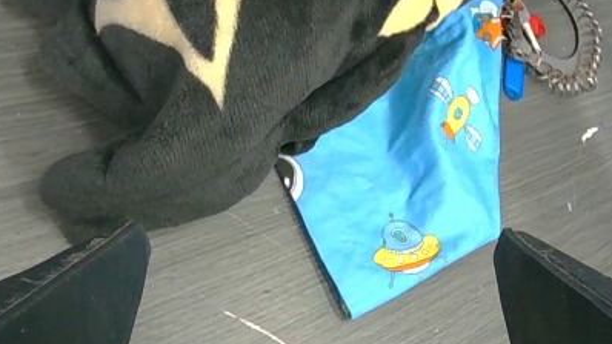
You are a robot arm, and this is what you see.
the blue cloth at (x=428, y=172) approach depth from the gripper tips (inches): 7.7
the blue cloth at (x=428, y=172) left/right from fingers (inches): right: 3.0
